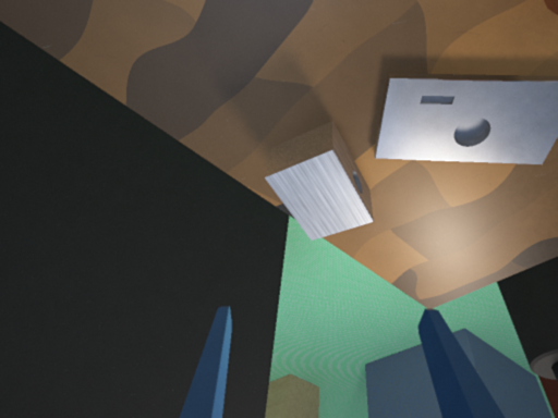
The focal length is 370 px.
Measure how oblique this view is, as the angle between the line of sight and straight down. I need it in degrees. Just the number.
44
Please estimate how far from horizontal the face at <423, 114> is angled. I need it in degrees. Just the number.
0
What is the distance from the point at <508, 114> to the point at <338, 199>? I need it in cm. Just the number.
14
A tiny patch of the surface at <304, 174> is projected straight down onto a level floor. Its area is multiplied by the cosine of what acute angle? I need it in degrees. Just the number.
0
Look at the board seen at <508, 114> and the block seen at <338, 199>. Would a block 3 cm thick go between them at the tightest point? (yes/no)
No
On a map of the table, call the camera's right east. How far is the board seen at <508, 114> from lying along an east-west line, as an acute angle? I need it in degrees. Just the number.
2
